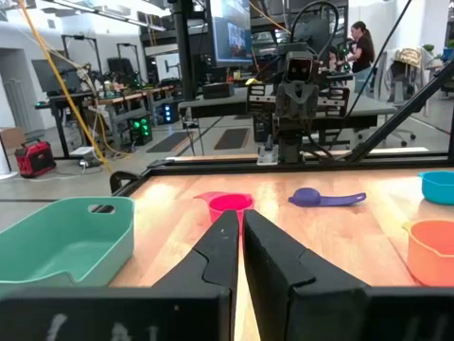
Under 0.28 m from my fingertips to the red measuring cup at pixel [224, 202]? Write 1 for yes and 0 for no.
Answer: 0
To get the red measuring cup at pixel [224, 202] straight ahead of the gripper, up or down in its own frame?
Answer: down
